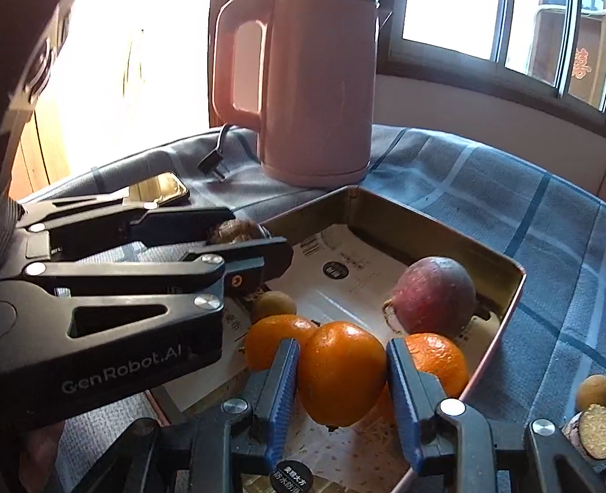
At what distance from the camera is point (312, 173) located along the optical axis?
342mm

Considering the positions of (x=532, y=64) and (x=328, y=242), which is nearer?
(x=328, y=242)

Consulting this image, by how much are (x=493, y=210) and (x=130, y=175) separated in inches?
16.73

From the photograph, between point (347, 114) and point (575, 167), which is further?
point (575, 167)

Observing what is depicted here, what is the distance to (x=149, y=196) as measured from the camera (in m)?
0.317

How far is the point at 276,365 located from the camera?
9.9 cm

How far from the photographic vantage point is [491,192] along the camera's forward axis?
299 mm

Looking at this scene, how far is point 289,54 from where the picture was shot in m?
0.287

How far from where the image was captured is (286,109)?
32.1 centimetres

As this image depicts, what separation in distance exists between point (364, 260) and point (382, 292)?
0.036 m

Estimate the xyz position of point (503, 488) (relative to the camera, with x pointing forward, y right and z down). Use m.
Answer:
(0.095, 0.096, 0.120)

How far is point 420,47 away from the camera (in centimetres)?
95.6

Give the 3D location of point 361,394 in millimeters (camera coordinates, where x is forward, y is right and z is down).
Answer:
(98, 19, 51)

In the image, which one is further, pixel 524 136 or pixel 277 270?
pixel 524 136

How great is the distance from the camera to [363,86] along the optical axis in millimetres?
314

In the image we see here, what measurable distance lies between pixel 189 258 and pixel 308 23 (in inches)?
11.10

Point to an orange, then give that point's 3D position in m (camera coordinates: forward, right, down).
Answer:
[342,376], at (0.099, 0.013, 0.044)

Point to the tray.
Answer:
(515, 292)

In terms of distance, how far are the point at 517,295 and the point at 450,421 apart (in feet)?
0.366
